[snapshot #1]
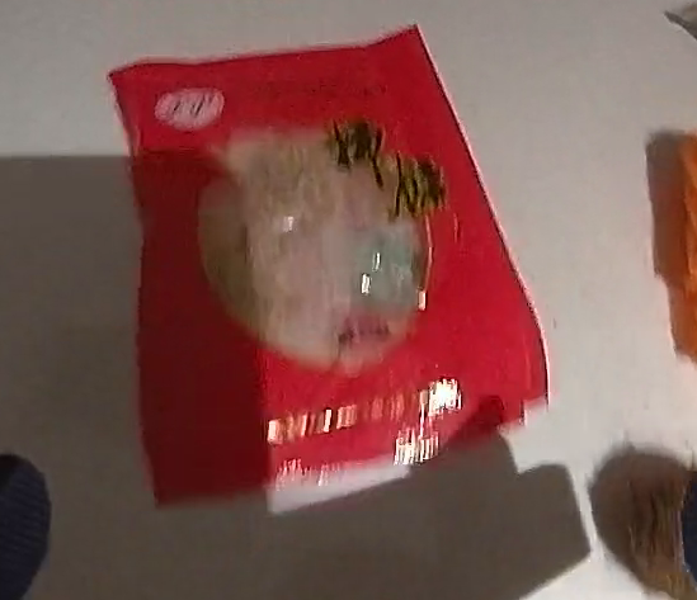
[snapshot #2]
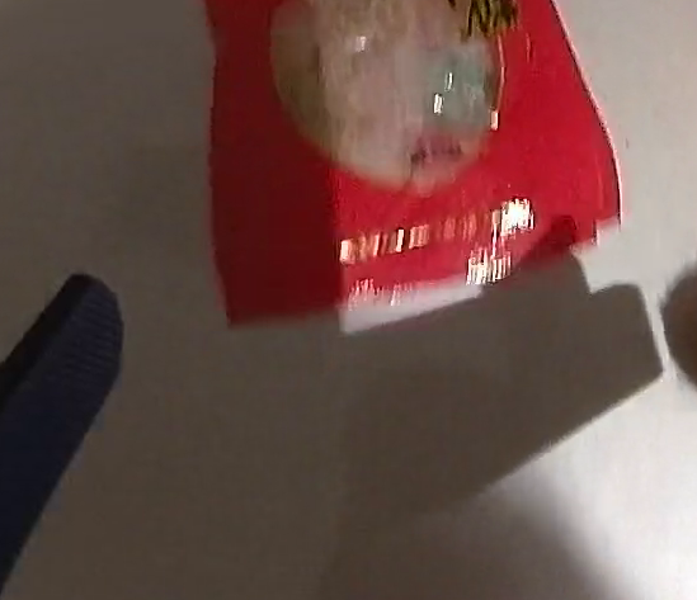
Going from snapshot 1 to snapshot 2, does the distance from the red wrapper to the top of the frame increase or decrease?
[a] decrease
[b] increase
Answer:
[a]
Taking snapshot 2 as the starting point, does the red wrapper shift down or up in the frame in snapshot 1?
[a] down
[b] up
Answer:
[a]
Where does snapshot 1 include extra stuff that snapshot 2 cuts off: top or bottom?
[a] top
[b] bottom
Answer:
[a]
